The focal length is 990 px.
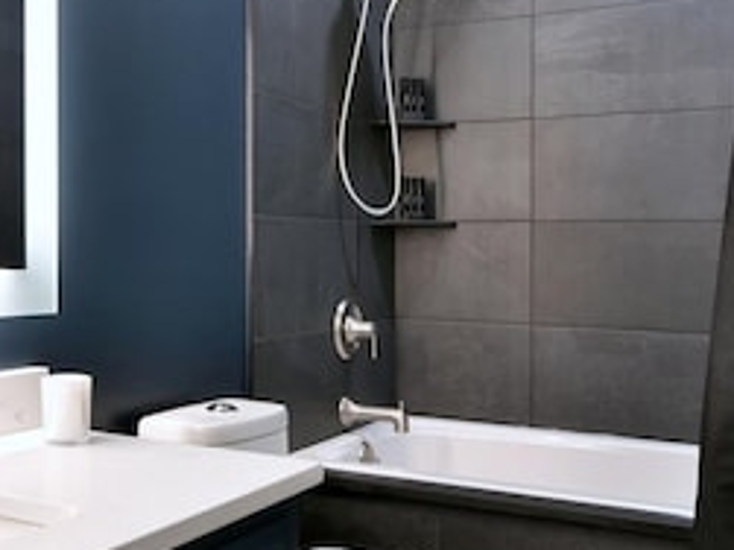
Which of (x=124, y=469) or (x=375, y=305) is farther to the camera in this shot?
(x=375, y=305)

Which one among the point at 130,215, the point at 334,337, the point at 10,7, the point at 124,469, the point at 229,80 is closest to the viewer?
the point at 124,469

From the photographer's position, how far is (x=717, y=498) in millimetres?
2150

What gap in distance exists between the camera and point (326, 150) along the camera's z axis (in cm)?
282

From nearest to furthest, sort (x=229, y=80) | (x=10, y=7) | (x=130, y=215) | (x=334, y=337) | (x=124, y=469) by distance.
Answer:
1. (x=124, y=469)
2. (x=10, y=7)
3. (x=130, y=215)
4. (x=229, y=80)
5. (x=334, y=337)

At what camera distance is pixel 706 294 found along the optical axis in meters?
2.97

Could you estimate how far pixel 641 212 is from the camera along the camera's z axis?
3.02m

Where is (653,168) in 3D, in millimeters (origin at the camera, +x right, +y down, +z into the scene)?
(813, -312, 3008)

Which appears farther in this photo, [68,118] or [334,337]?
[334,337]

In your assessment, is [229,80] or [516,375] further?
[516,375]

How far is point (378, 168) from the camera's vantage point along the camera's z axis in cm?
320

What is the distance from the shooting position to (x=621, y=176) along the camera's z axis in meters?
3.04

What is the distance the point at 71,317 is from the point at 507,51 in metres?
1.86

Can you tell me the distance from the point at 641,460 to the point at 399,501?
34.2 inches

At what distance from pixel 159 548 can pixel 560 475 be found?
2060 millimetres

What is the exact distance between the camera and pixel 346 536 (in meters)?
2.44

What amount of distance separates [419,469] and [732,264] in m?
1.19

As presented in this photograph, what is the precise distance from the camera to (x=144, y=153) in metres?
1.99

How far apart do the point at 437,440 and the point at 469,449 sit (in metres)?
0.10

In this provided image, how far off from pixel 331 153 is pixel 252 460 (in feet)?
4.99

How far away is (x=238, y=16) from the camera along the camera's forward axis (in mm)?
2352

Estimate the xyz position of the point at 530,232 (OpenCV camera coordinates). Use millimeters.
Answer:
(488, -133, 3144)

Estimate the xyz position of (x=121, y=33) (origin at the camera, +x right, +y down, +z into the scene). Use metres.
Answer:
(-0.49, -0.48, 1.91)
